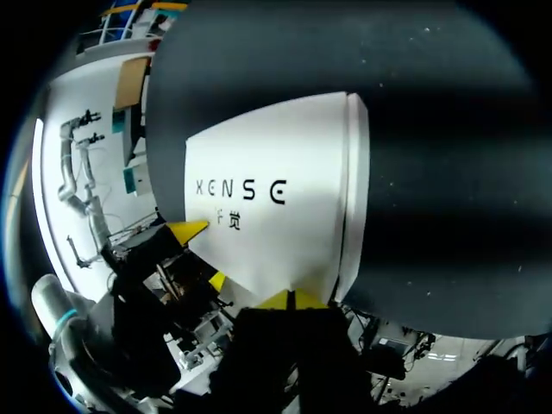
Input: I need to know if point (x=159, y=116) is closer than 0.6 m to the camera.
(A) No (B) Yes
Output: B
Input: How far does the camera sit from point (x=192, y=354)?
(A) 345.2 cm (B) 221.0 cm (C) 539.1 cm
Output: B
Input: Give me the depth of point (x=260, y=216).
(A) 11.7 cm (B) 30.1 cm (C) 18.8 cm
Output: A
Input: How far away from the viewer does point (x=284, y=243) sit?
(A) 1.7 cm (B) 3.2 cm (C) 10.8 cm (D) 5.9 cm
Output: C
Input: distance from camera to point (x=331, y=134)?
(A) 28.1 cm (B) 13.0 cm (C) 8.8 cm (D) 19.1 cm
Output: C
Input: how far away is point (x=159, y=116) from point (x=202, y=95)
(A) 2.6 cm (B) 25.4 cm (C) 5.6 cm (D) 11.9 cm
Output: B
